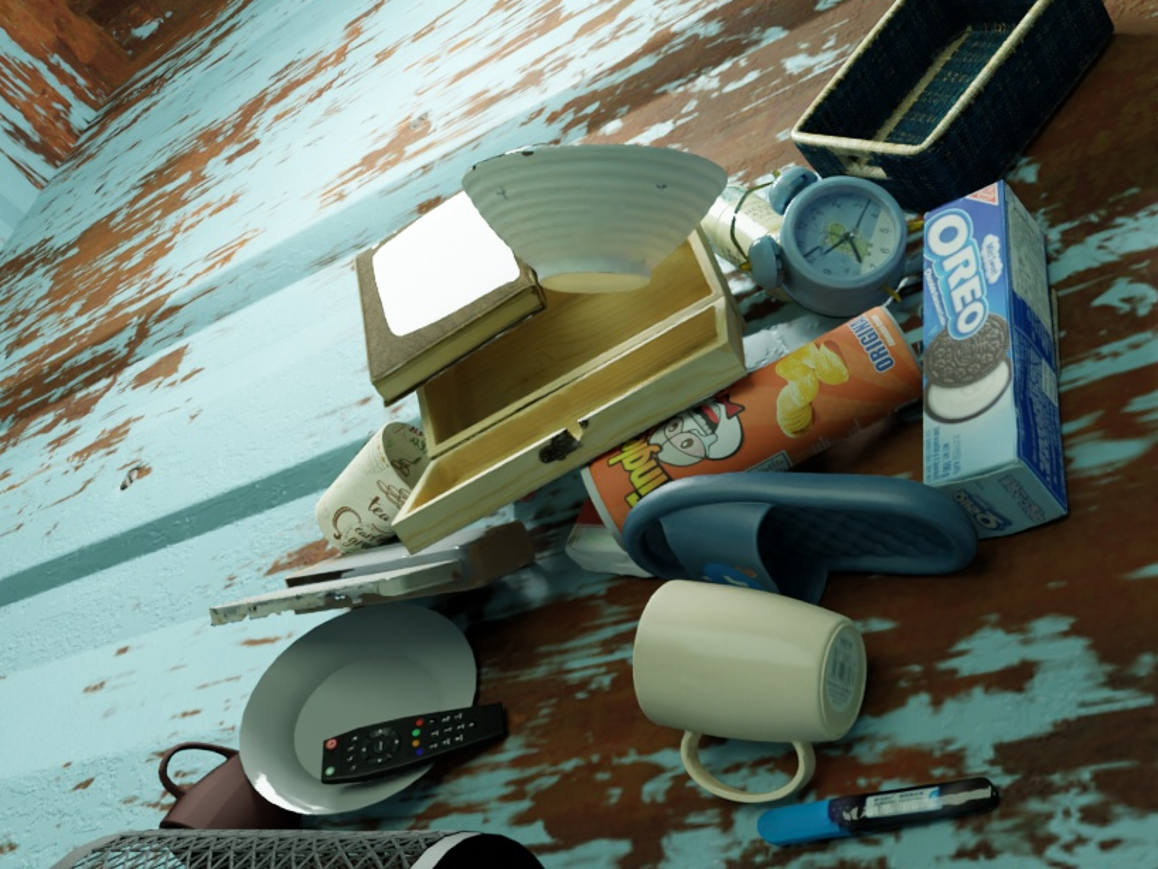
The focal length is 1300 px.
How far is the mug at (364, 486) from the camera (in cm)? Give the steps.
Opposite edges: (423, 435), (329, 545)
True size across the line of sight ≈ 12.2 cm
Apparent size = √((423 - 329)² + (545 - 435)²) = 145 px
Depth = focal length · true size / apparent size = 1300 · 12.2 / 145 = 109.4 cm
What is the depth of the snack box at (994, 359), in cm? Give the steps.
Opposite edges: (978, 190), (1000, 537)
True size across the line of sight ≈ 20.1 cm
Apparent size = √((1000 - 978)² + (537 - 190)²) = 348 px
Depth = focal length · true size / apparent size = 1300 · 20.1 / 348 = 75.1 cm
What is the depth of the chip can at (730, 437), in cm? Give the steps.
Opposite edges: (580, 521), (909, 347)
True size across the line of sight ≈ 23.1 cm
Apparent size = √((909 - 580)² + (521 - 347)²) = 372 px
Depth = focal length · true size / apparent size = 1300 · 23.1 / 372 = 80.7 cm
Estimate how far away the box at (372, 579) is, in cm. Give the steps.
Opposite edges: (209, 614), (532, 544)
True size across the line of sight ≈ 24.2 cm
Apparent size = √((532 - 209)² + (614 - 544)²) = 330 px
Depth = focal length · true size / apparent size = 1300 · 24.2 / 330 = 95.3 cm
